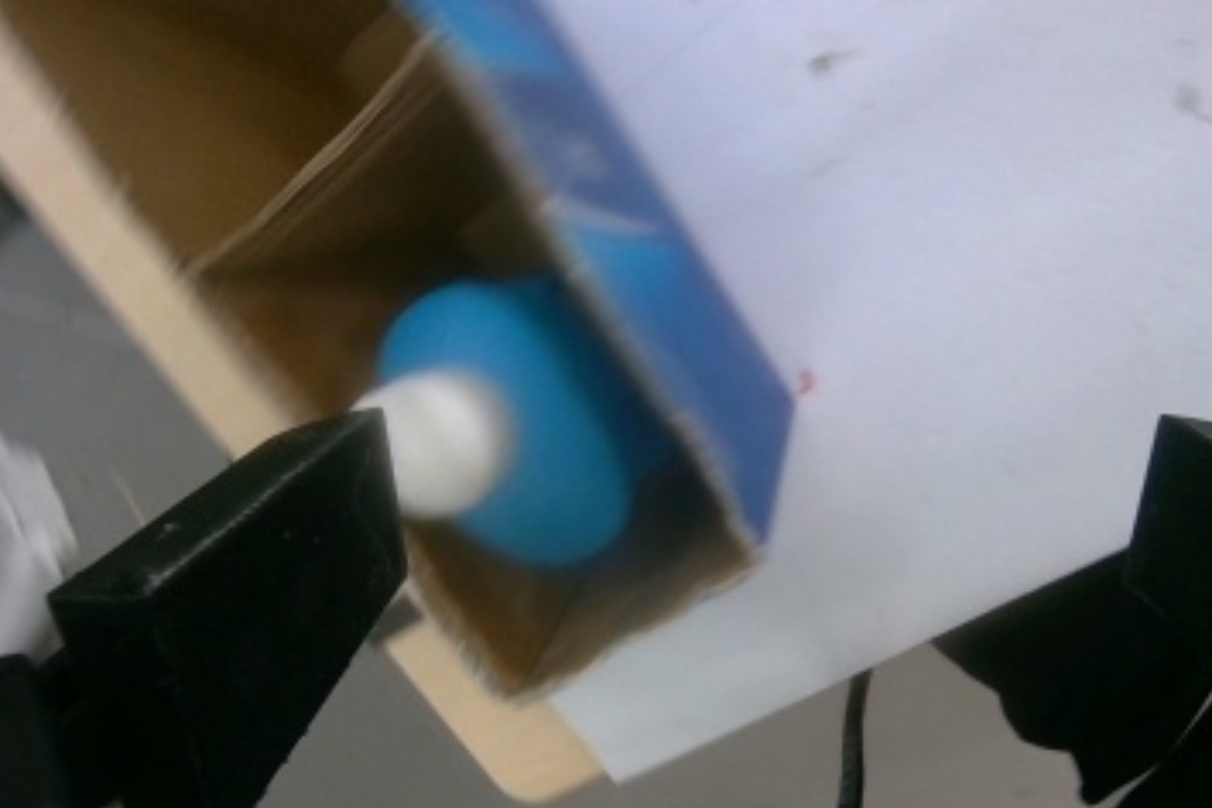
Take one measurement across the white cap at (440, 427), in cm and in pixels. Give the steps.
Physical size ≈ 3.2 cm
Opposite edges: (418, 374), (472, 504)
Size in the image = √((472 − 418)² + (504 − 374)²) = 141 px
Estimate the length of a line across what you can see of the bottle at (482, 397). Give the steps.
Physical size ≈ 8.4 cm
Opposite edges: (415, 303), (594, 554)
Size in the image = √((594 − 415)² + (554 − 303)²) = 308 px
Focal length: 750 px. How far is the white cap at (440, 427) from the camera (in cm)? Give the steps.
Distance from the camera = focal length × physical size ÷ size in the image = 750 × 3.2 ÷ 141 = 17.0 cm
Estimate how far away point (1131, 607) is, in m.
0.43
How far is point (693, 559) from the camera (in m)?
0.22
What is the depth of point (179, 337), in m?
0.41
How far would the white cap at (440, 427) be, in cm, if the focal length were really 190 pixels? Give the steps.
Distance from the camera = focal length × physical size ÷ size in the image = 190 × 3.2 ÷ 141 = 4.3 cm
